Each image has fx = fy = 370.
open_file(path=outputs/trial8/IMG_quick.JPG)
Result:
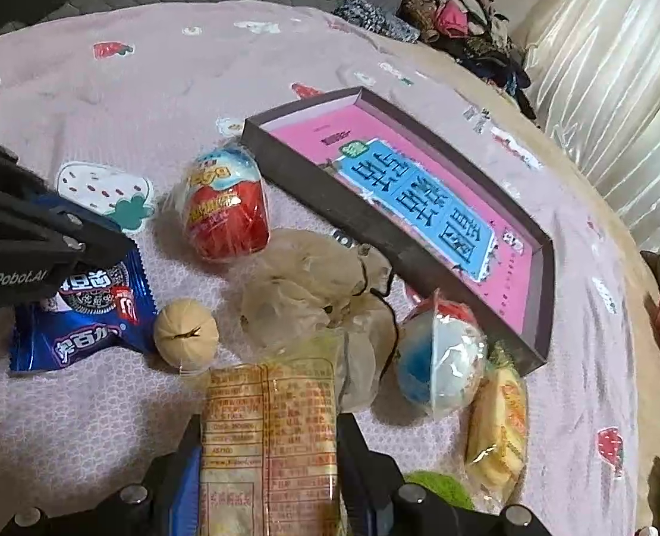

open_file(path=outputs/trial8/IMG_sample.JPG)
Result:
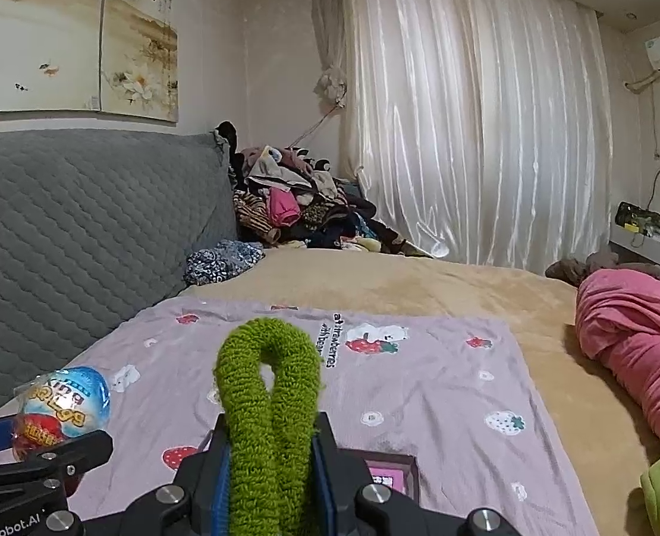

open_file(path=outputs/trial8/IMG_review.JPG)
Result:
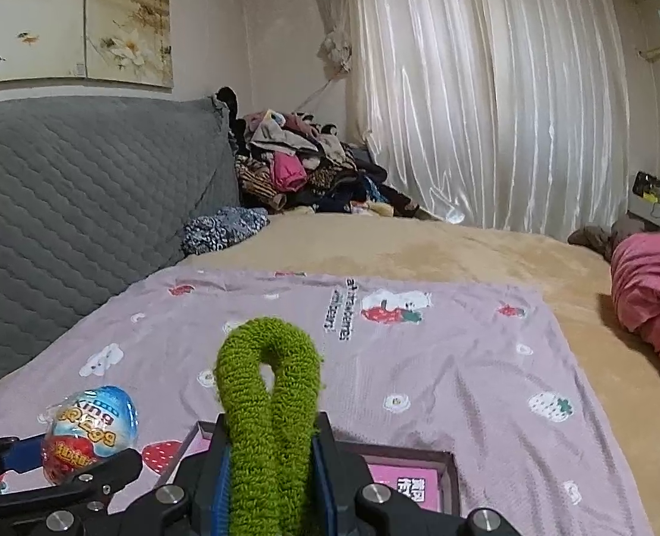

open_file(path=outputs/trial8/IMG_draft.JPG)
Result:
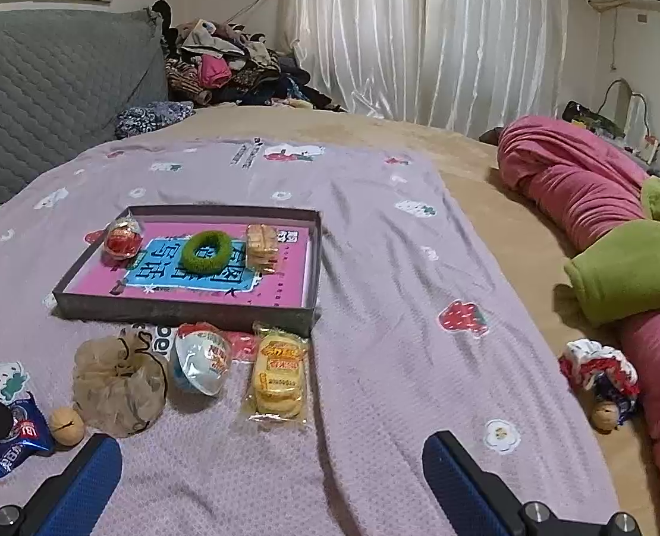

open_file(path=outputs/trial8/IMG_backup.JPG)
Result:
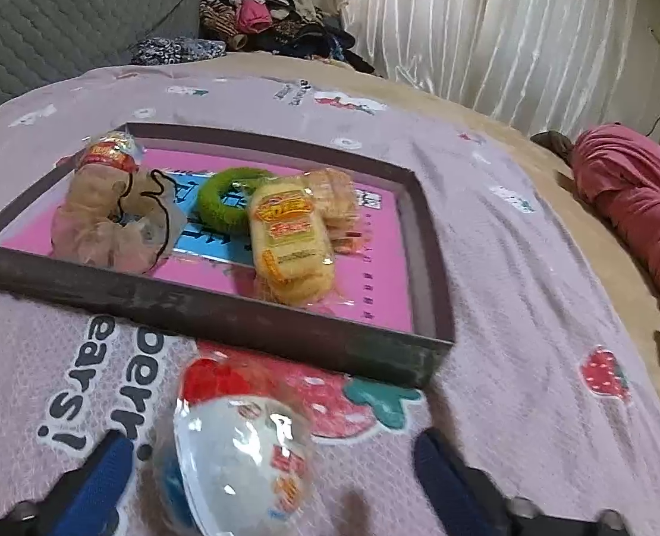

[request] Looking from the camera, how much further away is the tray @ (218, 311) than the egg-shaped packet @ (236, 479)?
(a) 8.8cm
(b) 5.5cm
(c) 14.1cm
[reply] (a)
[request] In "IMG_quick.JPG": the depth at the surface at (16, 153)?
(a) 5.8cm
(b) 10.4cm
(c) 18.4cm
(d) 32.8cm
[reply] (c)
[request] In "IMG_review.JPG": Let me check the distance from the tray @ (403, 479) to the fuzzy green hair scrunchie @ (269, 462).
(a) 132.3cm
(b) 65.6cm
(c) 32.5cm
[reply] (c)
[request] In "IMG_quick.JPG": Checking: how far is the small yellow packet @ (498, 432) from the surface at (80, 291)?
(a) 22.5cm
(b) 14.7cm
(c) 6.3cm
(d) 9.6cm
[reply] (a)
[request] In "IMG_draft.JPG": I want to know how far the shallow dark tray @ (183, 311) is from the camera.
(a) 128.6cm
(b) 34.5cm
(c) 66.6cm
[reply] (b)
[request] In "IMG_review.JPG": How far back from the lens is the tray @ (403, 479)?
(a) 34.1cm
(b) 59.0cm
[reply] (a)
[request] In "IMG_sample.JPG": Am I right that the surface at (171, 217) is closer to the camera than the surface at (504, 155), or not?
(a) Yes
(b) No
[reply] (a)
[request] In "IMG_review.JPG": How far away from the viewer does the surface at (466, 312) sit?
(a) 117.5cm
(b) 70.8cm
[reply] (b)
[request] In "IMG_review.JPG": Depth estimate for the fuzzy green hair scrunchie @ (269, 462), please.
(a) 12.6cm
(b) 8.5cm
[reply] (b)
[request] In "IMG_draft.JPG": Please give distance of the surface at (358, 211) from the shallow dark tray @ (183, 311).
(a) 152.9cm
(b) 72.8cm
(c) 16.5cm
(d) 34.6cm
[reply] (d)
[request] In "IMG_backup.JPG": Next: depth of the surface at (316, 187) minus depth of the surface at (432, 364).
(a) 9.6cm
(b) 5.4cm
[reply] (a)
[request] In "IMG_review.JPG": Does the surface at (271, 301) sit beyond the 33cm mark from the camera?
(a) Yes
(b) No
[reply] (a)
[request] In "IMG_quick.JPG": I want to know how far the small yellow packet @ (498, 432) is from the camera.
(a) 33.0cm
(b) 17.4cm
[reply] (b)
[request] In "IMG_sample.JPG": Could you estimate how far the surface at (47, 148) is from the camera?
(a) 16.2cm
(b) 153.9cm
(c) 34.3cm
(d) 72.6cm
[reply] (d)
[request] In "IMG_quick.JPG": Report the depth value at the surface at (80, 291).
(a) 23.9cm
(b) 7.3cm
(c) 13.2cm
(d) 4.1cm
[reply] (c)
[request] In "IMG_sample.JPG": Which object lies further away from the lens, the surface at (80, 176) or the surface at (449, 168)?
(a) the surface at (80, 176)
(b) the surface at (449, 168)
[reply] (b)
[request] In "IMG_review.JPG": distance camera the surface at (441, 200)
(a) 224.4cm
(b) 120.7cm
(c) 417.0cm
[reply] (a)
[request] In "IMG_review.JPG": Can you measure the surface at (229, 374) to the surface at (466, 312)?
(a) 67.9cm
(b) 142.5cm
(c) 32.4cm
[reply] (a)
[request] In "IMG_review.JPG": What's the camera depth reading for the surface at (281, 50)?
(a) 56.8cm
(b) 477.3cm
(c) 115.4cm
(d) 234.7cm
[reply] (d)
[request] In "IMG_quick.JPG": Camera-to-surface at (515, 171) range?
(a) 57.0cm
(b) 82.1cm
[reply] (a)
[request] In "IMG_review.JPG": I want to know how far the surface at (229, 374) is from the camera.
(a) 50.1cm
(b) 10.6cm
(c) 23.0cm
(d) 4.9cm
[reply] (b)
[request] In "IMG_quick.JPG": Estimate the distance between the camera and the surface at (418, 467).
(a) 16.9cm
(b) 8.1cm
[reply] (a)
